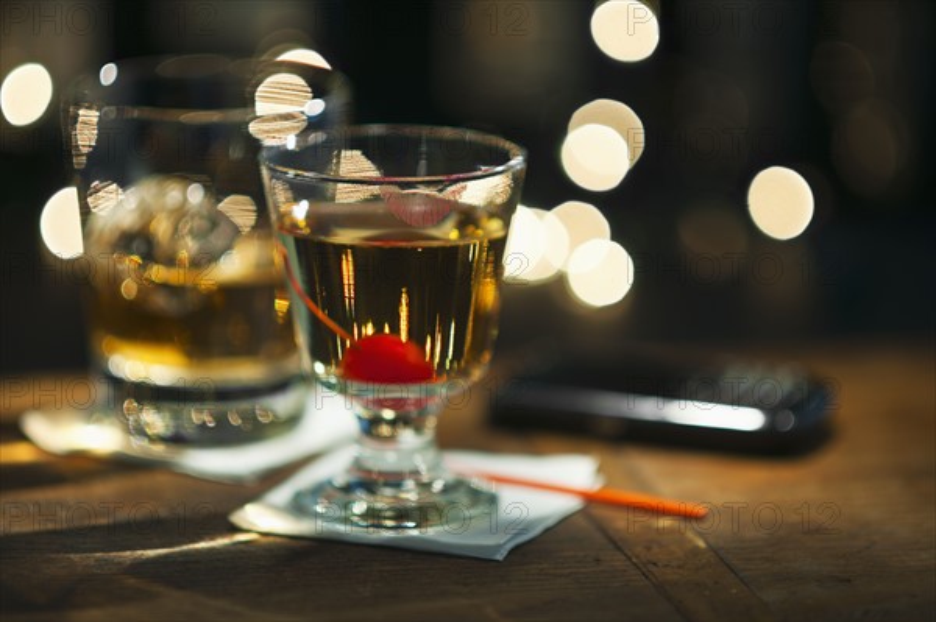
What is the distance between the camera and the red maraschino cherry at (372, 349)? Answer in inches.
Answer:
Roughly 23.6 in.
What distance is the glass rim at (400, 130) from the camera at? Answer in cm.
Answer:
Roughly 63.2 cm.
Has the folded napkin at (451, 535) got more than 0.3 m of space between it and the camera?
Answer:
Yes.
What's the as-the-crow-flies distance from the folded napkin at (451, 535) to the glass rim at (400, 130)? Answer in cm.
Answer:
Roughly 12.4 cm.
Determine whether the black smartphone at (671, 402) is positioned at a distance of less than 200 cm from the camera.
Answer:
Yes.
